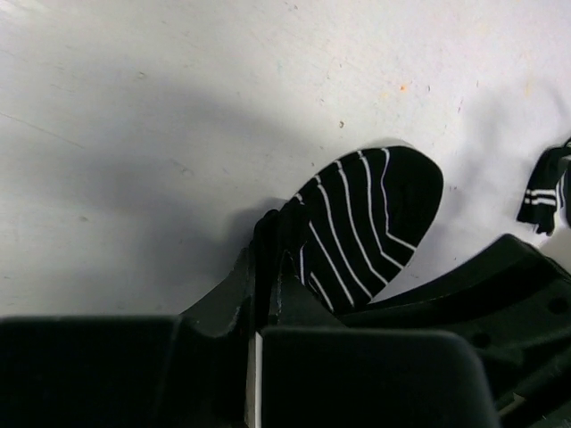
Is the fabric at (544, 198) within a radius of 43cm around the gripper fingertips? Yes.
